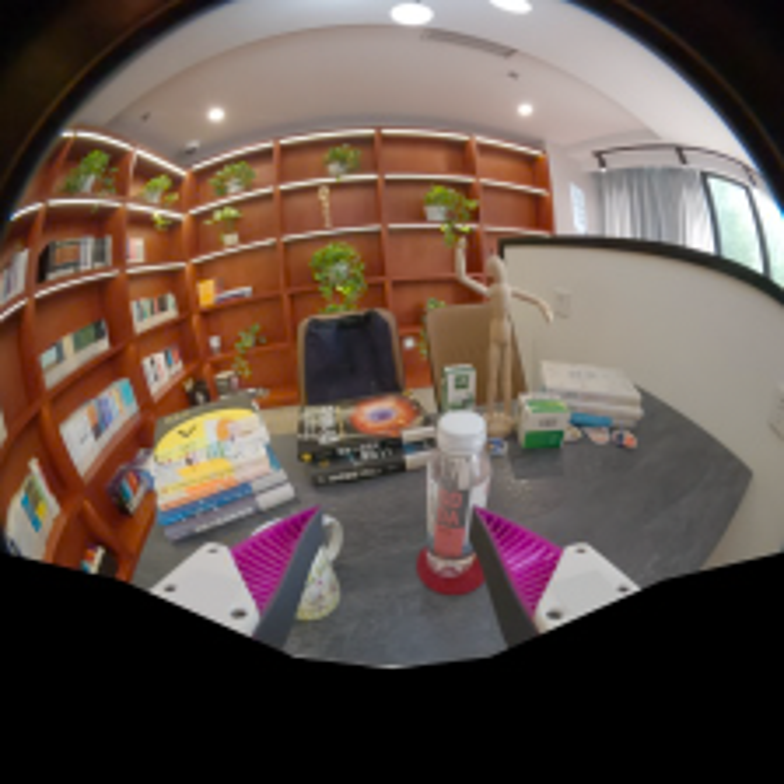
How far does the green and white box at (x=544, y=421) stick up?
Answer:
7.6 centimeters
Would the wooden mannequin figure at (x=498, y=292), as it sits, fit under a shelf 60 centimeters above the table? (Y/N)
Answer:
Y
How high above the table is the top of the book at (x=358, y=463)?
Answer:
3.0 centimeters
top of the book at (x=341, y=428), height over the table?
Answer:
5.4 centimeters
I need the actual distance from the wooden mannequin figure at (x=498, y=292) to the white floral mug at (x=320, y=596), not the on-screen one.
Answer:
49.8 centimeters
